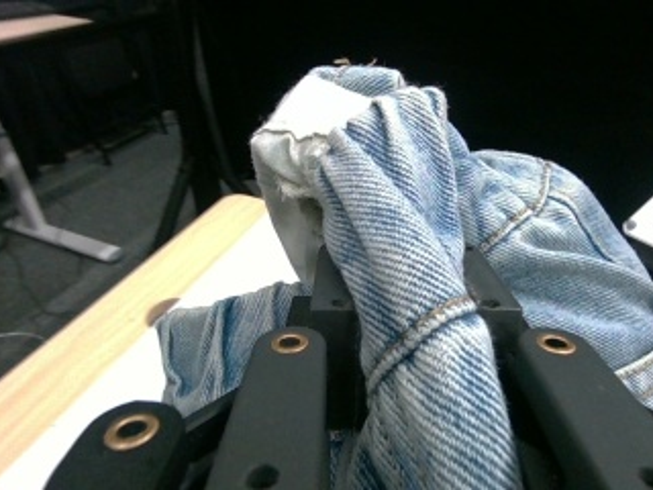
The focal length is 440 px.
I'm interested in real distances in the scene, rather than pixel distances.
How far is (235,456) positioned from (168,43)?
1514 mm

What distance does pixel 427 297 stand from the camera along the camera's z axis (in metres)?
0.07

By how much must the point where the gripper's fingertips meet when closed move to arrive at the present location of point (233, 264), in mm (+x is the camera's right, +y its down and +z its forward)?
(-124, 15, 410)

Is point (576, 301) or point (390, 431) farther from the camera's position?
point (576, 301)

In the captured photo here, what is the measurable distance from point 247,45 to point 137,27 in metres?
0.33

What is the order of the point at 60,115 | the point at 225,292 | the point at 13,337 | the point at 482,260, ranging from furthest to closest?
the point at 60,115
the point at 13,337
the point at 225,292
the point at 482,260

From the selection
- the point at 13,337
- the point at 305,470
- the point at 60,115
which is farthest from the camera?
the point at 60,115

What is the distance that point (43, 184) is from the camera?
2013 mm

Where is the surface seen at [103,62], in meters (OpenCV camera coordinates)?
(-1.056, -0.868, 2.170)

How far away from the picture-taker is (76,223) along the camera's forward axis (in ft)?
5.86

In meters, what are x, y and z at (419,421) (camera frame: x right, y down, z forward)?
(0.014, 0.027, 0.066)

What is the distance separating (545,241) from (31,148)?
2.39 m

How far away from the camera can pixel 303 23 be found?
1059mm

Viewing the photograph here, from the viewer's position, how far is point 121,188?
6.555ft

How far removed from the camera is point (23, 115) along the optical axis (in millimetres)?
1969

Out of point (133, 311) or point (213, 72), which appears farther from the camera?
point (213, 72)

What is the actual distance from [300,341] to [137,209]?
6.426 feet

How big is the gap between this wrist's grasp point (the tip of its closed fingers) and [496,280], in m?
0.03

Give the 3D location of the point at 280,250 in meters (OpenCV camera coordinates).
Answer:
(-0.054, 0.006, 0.544)

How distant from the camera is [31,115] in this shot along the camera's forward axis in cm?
199.6

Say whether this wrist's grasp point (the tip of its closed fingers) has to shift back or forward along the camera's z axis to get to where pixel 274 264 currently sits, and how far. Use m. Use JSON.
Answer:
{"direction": "forward", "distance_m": 0.410}

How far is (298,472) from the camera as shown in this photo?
4.9 cm

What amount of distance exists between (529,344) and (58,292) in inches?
65.35

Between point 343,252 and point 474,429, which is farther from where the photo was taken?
point 343,252

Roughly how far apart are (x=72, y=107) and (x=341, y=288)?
8.061 feet

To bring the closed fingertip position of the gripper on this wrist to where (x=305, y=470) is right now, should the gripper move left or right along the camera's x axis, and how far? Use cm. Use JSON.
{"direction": "left", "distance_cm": 2.0}

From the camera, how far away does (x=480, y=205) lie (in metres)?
0.12
